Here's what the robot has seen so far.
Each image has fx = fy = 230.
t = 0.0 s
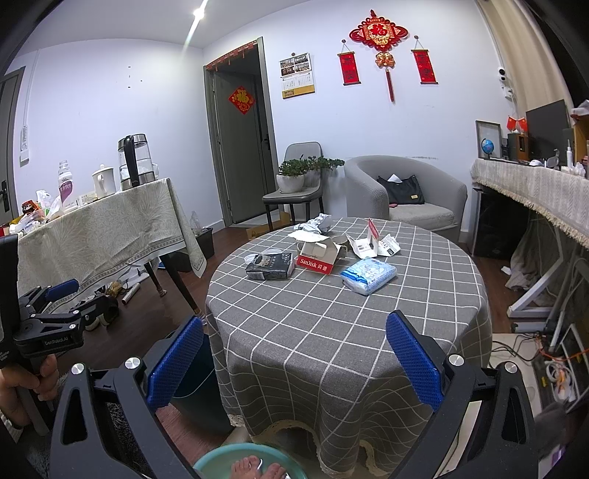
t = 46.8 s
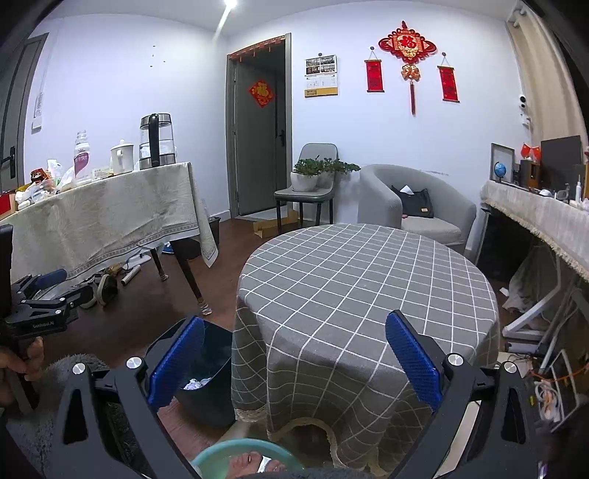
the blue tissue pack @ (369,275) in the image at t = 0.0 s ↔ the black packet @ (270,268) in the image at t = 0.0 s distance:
15.7 centimeters.
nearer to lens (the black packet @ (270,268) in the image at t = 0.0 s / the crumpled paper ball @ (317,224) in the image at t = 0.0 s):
The black packet.
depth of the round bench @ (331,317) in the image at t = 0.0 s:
26.2 centimeters.
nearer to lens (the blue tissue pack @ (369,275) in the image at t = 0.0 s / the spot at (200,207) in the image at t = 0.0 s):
The blue tissue pack @ (369,275) in the image at t = 0.0 s.
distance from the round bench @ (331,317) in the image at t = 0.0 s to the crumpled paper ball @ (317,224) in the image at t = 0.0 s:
27.0 centimeters.
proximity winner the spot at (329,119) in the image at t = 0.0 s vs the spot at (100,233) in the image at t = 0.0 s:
The spot at (100,233) in the image at t = 0.0 s.
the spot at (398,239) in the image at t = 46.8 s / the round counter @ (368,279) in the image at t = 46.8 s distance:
23.4 centimeters.
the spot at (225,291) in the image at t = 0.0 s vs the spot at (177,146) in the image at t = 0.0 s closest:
The spot at (225,291) in the image at t = 0.0 s.
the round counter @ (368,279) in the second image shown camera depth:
35.8 centimeters.
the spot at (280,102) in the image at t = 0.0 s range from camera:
177.7 centimeters.
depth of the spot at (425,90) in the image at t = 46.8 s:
122.7 centimeters.
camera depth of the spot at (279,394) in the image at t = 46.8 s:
25.6 centimeters.
